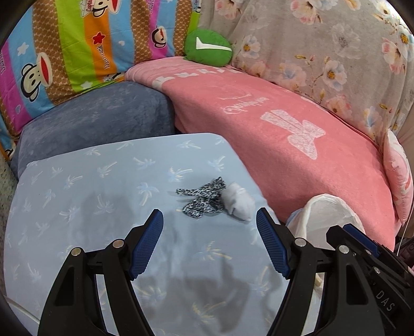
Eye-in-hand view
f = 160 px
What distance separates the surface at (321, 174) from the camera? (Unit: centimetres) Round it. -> It's roughly 35 centimetres from the lens.
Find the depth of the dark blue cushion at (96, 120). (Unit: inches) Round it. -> The depth is 18 inches.
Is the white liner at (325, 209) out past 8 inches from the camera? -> yes
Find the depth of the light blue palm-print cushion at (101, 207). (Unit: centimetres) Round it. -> 25 centimetres from the camera.
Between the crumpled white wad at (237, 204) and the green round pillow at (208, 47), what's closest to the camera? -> The crumpled white wad, it seems.
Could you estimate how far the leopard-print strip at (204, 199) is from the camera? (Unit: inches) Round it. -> Roughly 11 inches from the viewpoint.
